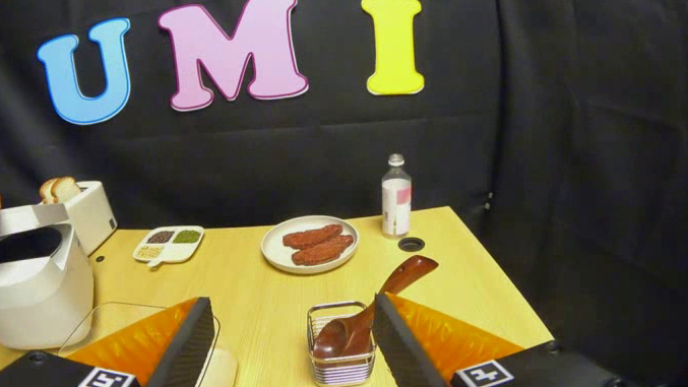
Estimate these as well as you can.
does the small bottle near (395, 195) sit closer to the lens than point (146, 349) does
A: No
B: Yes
A

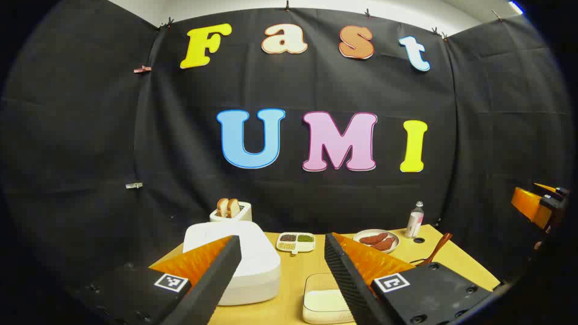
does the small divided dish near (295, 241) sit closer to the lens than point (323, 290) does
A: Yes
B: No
B

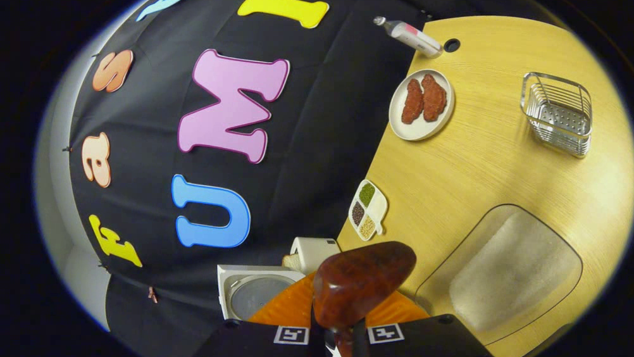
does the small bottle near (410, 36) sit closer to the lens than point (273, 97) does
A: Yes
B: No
A

